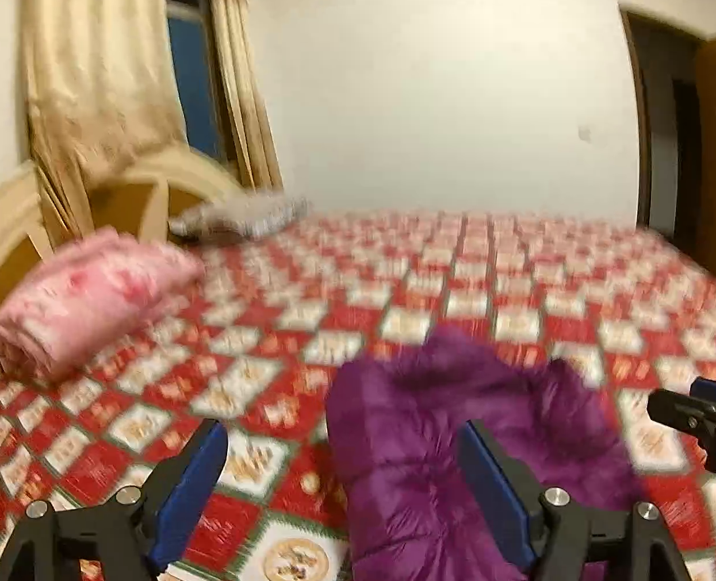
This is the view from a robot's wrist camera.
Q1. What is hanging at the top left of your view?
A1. Cream-gold curtains

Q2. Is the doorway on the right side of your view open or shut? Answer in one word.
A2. Open

Q3. From the camera's point of view, which is nearer: the grey pillow at column 240, row 216 or the surface at column 540, row 380?
A3. the surface at column 540, row 380

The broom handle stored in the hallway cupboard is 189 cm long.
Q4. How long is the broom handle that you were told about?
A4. 189 cm

Q5. Could you figure out which of the surface at column 581, row 335 and the folded pink blanket at column 90, row 300 is farther away?
A5. the folded pink blanket at column 90, row 300

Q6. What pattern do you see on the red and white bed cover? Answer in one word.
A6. Checkered

Q7. Could you estimate how far the bed at column 510, row 288 is from the camera (centimeters)?
A7. 68.8 cm

